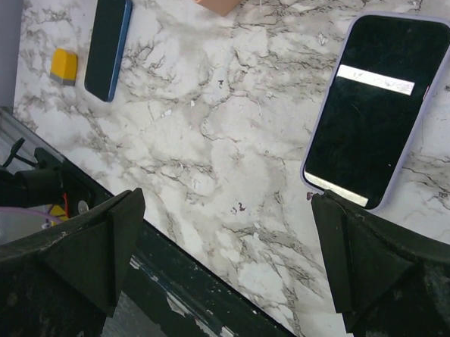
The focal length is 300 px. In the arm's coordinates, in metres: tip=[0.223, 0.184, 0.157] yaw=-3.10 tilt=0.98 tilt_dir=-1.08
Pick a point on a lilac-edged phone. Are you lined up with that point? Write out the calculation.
Lilac-edged phone: at (379, 106)
Where the gripper would land if it went straight down: (319, 174)
Gap right in the picture ≈ 0.050 m
Gap up in the picture ≈ 0.054 m
Picture right, in the arm's axes = (cos(yaw), sin(yaw)) = (cos(-3.10), sin(-3.10)) = (-0.999, -0.042)
Picture up, in the arm's axes = (-sin(yaw), cos(yaw)) = (0.042, -0.999)
Move = gap right * picture right + gap up * picture up = 0.050 * (-0.999, -0.042) + 0.054 * (0.042, -0.999) = (-0.048, -0.056) m
Goal = tip + move = (0.223, 0.184) + (-0.048, -0.056) = (0.175, 0.128) m
Distance to move = sqrt((-0.048)^2 + (-0.056)^2) = 0.074 m
Lined up (within 0.02 m)? 0.074 >= 0.02, so no
